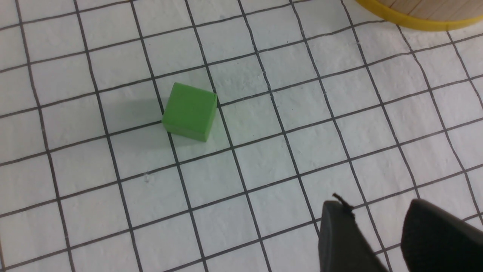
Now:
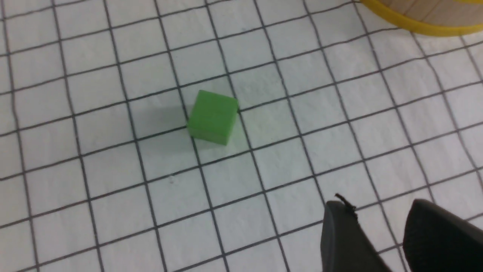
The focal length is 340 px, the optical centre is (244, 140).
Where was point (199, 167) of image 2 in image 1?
[177, 165]
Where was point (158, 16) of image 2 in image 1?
[130, 1]
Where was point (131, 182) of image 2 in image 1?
[103, 180]
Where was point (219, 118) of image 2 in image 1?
[198, 115]
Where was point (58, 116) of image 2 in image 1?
[22, 107]
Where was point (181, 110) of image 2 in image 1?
[157, 103]
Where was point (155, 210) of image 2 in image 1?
[129, 211]
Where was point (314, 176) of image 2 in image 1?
[299, 176]
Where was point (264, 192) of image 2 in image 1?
[246, 193]
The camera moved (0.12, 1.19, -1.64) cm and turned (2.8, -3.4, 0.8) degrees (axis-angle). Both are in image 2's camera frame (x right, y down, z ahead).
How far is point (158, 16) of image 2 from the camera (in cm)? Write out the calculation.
In image 1: (130, 1)
Lens distortion: small
Corrected for the turn = (130, 1) rotated by (-2.8, 3.4, -0.8) degrees = (152, 24)
Shift in y = 24 - 16 = 8 px, too small to triangulate
Estimated depth ≈ 34.2 cm
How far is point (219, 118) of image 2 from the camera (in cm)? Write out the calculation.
In image 1: (198, 115)
Lens distortion: small
Corrected for the turn = (198, 115) rotated by (-2.8, 3.4, -0.8) degrees = (218, 132)
Shift in y = 132 - 118 = 14 px
Pixels from centre = 132 - 140 = -8 px
Depth = (focal length * move down - pixels from centre * move ahead) / shift = (340 * 1.19 - (-8) * (-1.64)) / 14 = (404.6 - 13.12) / 14 = 391.48 / 14 = 28.0 cm
